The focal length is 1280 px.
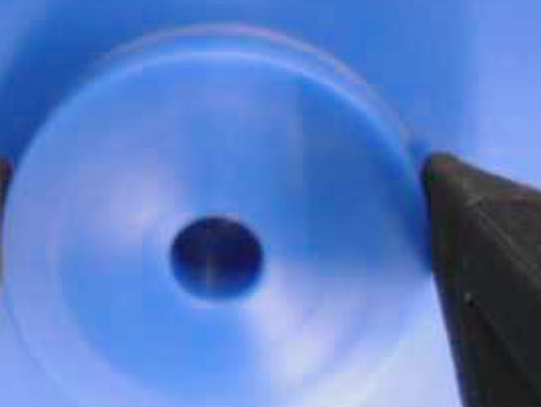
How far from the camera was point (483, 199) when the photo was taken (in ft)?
0.465

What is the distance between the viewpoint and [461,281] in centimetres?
14.9

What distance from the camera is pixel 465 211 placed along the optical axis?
0.468ft

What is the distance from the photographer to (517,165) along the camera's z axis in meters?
0.165
